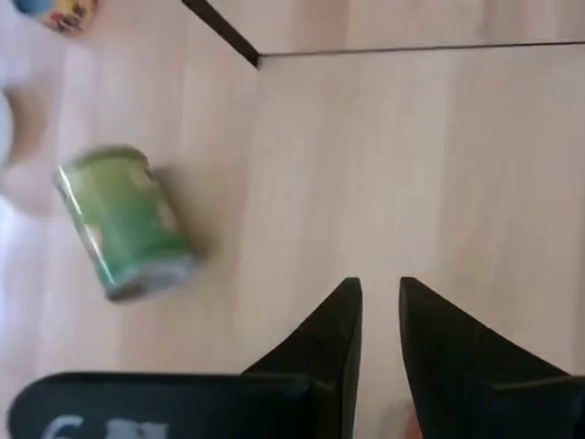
**Suppose the image were accidentally flipped left-to-right. On which side of centre would the green-labelled can at (135, 243) then be, right or left?**
right

**If someone looks at a mirrored copy of this photo, which side, right or left, should they search for the tomato-labelled can at (67, 23)?**
right

